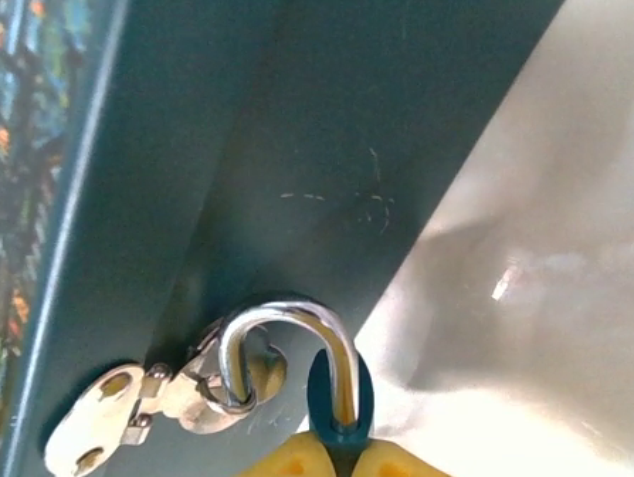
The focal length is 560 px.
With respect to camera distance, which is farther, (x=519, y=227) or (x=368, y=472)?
(x=519, y=227)

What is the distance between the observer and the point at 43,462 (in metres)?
0.070

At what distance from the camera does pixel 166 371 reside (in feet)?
0.258

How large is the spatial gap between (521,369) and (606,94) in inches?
1.98

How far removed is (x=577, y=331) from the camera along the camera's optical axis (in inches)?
3.71

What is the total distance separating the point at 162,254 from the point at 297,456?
0.128ft

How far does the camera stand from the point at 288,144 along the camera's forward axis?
0.227ft

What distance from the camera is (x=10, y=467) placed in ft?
0.223

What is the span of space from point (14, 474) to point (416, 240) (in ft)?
0.260

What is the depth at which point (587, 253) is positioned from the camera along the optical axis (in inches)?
3.63

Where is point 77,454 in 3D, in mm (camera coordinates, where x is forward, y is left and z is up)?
(73, 31, -28)

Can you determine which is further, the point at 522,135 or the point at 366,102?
the point at 522,135

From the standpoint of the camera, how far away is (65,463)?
72 mm

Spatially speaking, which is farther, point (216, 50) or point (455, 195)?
point (455, 195)

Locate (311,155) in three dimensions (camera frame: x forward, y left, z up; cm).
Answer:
(7.4, 0.1, 1.1)

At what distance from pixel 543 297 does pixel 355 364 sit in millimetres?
37

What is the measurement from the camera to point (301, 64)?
2.43 inches
